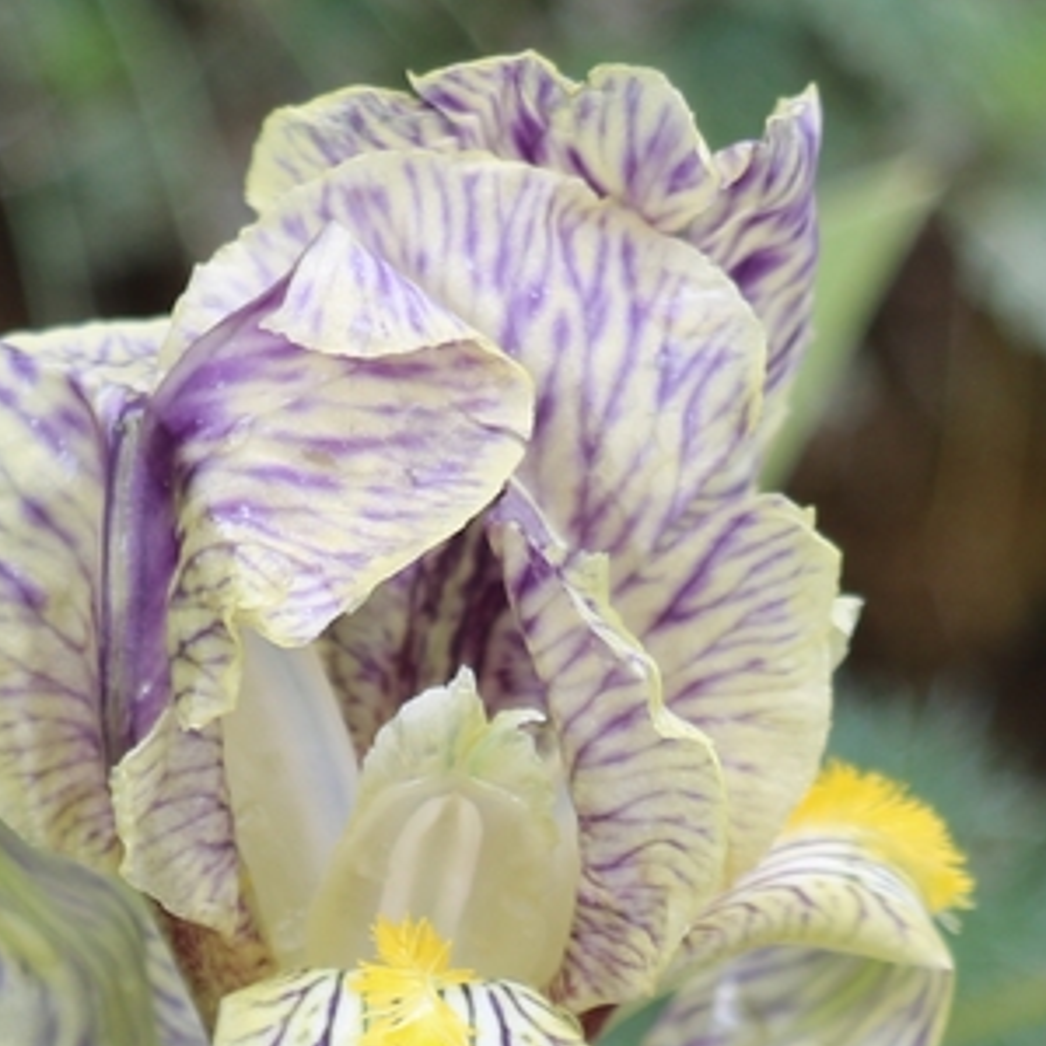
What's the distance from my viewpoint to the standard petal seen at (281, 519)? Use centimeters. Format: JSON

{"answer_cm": 17.6}

